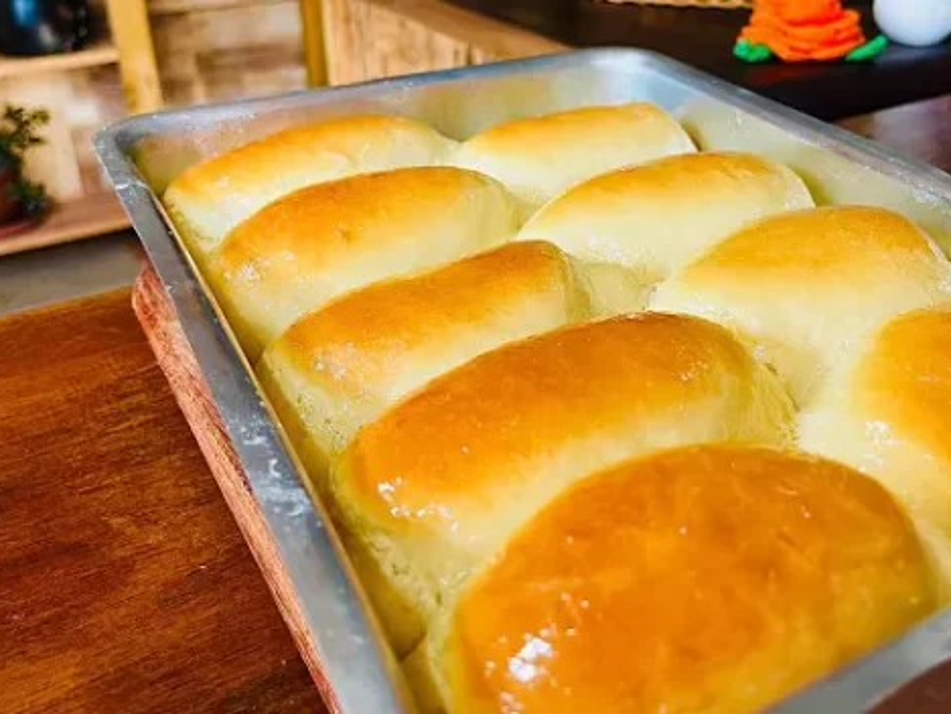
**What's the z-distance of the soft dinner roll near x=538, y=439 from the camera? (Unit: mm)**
378 mm

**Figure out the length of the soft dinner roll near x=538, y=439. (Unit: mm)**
115 mm

